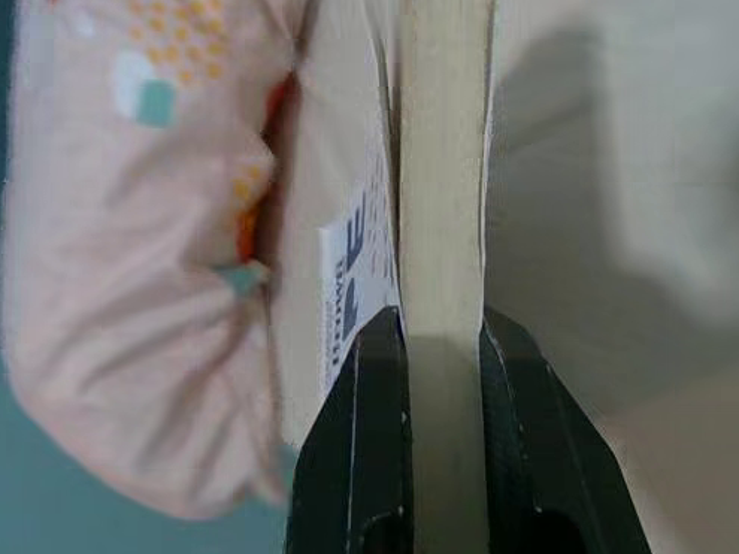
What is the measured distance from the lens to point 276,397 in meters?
0.357

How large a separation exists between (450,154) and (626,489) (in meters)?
0.055

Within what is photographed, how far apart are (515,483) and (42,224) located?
0.351m

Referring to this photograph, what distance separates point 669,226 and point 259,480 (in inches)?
10.88

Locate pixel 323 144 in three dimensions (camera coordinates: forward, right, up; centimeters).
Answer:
(33.4, -2.6, 7.4)

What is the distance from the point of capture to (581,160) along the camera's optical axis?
6.81 inches

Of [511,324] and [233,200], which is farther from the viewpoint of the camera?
[233,200]

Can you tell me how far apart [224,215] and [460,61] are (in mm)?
258

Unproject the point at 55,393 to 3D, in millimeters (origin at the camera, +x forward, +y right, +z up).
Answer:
(355, -180, -66)

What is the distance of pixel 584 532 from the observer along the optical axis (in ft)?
0.210

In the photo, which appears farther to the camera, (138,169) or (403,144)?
(138,169)

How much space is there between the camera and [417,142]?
99 millimetres

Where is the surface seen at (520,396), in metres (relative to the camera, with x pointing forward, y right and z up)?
(0.077, 0.019, -0.015)

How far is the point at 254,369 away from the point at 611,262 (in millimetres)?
243

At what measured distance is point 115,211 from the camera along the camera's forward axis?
0.328 m

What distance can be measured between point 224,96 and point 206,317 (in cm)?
12.4

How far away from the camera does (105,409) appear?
13.64 inches

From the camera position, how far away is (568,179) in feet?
0.576

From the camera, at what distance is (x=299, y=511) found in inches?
2.65

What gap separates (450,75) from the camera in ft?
0.329

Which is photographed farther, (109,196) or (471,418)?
(109,196)
